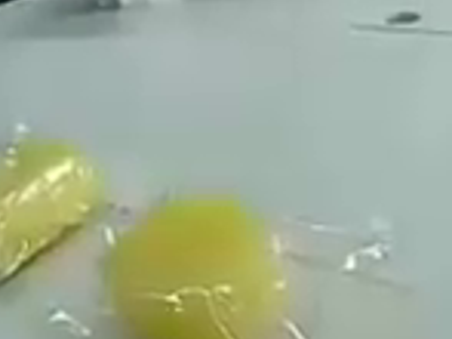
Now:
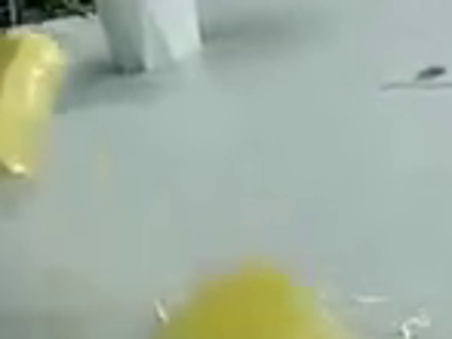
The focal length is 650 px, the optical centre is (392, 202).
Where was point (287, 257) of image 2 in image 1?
[244, 186]
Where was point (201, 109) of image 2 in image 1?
[172, 43]
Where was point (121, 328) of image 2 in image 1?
[71, 252]
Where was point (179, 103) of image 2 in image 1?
[154, 38]
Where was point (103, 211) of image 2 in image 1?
[64, 138]
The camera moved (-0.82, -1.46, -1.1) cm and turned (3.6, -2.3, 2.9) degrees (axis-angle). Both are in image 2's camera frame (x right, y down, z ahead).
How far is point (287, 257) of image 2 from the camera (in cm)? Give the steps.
Same point in image 1: (244, 186)
Lens distortion: small
Corrected for the turn = (244, 186) rotated by (-3.6, 2.3, -2.9) degrees = (272, 234)
Disparity in y = 234 - 257 = -23 px
Pixels from centre = 234 - 202 = 32 px
Depth = (focal length * move down - pixels from centre * move ahead) / disparity = (650 * (-1.46) - 32 * (-1.1)) / (-23) = (-949 - (-35.2)) / (-23) = -913.8 / (-23) = 39.7 cm
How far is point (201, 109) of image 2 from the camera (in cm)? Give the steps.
Same point in image 1: (172, 43)
Lens distortion: too large to triangulate
Depth ≈ 66.9 cm
